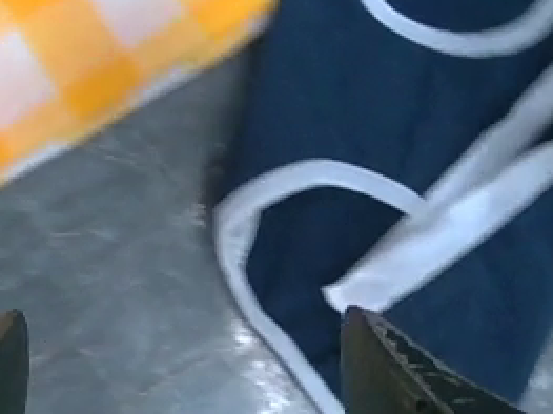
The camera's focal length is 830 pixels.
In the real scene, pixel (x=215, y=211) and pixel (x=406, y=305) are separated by 8 cm, point to point.
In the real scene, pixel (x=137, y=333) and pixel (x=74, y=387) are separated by 3 cm, point to point.
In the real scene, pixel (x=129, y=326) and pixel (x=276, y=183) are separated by 7 cm, point to point.
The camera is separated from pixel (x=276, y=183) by 29 cm.
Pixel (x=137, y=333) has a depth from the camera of 28 cm.
